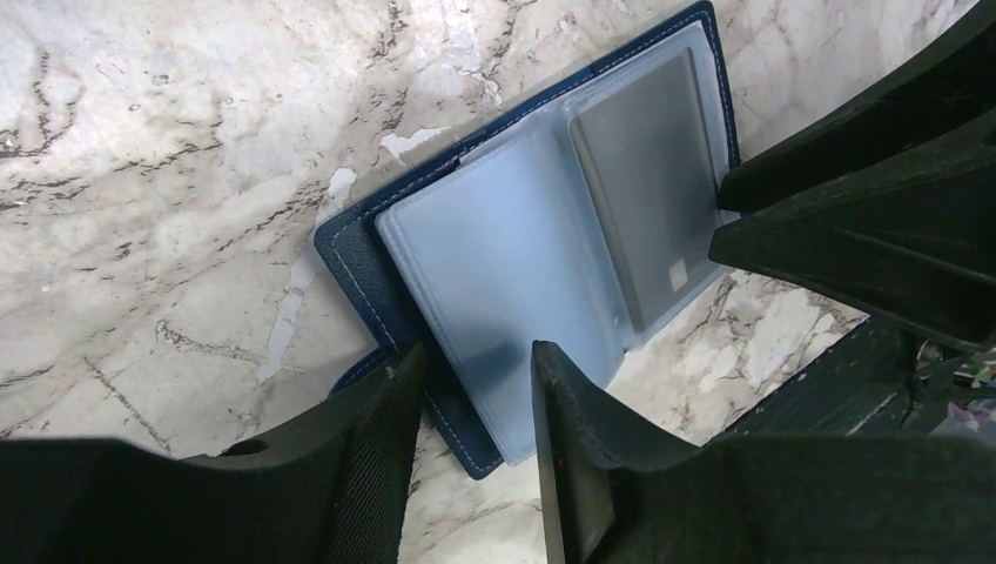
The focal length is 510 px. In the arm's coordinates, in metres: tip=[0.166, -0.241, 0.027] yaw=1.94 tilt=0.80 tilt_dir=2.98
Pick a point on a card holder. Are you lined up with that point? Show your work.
Card holder: at (533, 240)
Going straight down, the gripper lands at: (472, 348)
Error right in the picture ≈ 0.021 m
Error up in the picture ≈ 0.030 m
Picture right, in the arm's axes = (cos(yaw), sin(yaw)) = (cos(1.94), sin(1.94)) = (-0.361, 0.933)
Picture up, in the arm's axes = (-sin(yaw), cos(yaw)) = (-0.933, -0.361)
Move = error right × picture right + error up × picture up = 0.021 × (-0.361, 0.933) + 0.030 × (-0.933, -0.361) = (-0.036, 0.009) m
Goal = tip + move = (0.166, -0.241) + (-0.036, 0.009) = (0.130, -0.232) m
Length of the move = √((-0.036)² + 0.009²) = 0.037 m
Lined up (within 0.02 m)? 0.037 ≥ 0.02, so no
